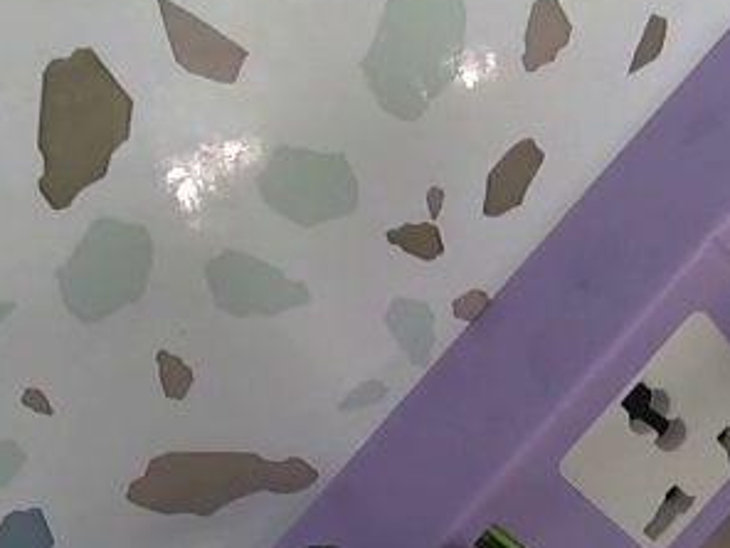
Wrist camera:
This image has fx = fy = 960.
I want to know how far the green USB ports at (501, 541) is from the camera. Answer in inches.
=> Approximately 5.7 inches.
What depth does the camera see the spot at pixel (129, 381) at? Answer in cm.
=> Close to 14.7 centimeters.
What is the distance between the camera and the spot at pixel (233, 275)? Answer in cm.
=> The spot at pixel (233, 275) sits about 14.8 centimeters away.
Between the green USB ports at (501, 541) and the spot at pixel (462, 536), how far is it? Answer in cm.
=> Close to 0.7 centimeters.
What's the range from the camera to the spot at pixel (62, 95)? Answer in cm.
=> That's 13.2 centimeters.
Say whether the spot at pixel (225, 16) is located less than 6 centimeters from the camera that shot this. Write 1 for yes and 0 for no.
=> 0
